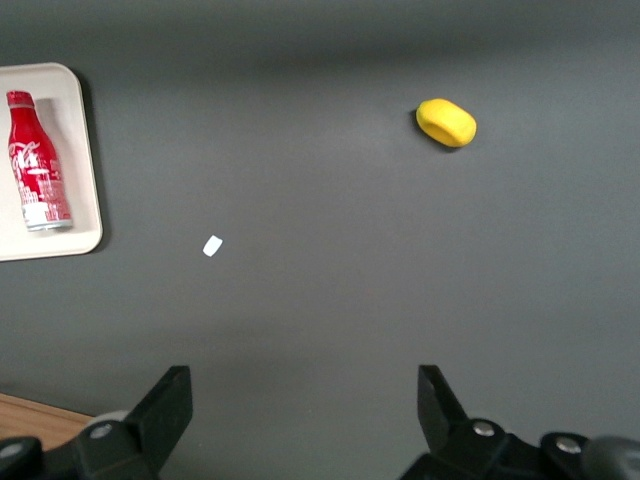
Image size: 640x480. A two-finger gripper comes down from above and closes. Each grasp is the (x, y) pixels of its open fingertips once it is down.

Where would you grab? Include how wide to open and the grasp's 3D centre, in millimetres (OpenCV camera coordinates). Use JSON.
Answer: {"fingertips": [[425, 149], [462, 101]], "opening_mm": 87, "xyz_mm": [172, -166, 554]}

